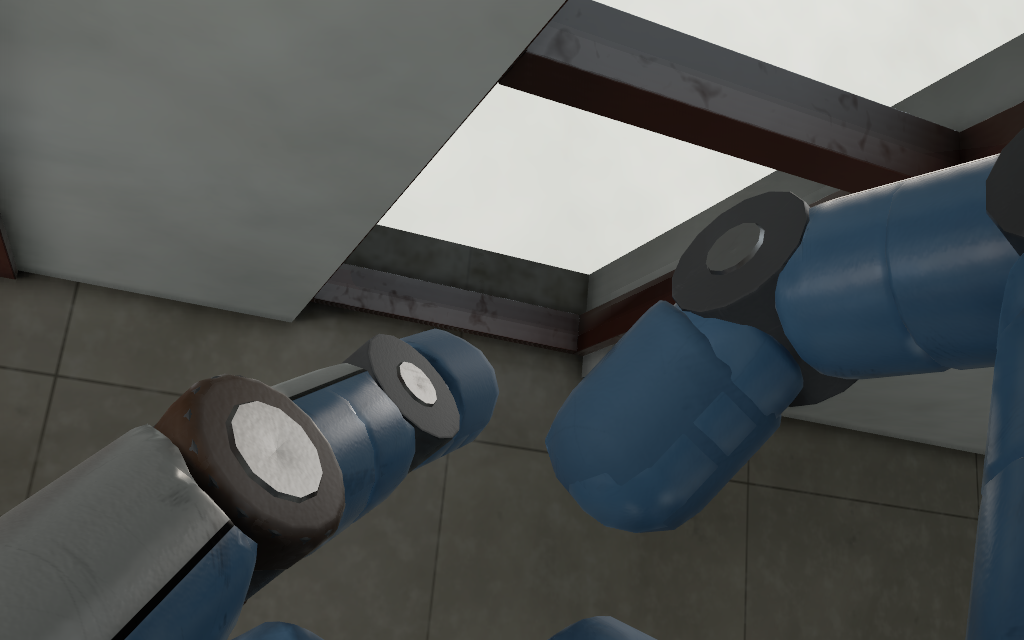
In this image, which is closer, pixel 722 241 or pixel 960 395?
pixel 722 241

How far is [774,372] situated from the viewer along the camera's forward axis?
0.354ft

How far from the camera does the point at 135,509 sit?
0.260 feet

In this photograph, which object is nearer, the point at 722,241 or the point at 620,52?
the point at 722,241

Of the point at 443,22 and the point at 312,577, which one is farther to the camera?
the point at 312,577

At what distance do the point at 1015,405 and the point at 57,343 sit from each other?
4.786 ft

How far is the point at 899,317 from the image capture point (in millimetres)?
95

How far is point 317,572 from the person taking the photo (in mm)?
1423

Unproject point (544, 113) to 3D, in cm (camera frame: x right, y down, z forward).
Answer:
(6.4, -40.6, 181.5)

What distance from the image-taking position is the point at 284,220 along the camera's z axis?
1.052 meters

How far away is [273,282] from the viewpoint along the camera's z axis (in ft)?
4.227

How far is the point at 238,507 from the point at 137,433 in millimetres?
14

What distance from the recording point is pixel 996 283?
86 millimetres

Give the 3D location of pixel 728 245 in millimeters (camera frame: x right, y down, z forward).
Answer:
(27, -9, 114)

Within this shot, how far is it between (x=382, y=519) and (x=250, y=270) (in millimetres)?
477

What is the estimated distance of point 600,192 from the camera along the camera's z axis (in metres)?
1.826

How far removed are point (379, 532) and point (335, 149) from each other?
79.3cm

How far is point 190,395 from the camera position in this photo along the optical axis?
9.6 centimetres

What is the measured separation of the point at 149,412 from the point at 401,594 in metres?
0.481

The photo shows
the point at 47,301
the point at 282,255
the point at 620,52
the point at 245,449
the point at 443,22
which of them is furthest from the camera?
the point at 47,301

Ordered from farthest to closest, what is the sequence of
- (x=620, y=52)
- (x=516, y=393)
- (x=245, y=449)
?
(x=516, y=393) → (x=620, y=52) → (x=245, y=449)

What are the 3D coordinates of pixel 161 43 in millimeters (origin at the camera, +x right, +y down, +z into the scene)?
(-270, -213, 710)

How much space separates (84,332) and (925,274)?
1.443m
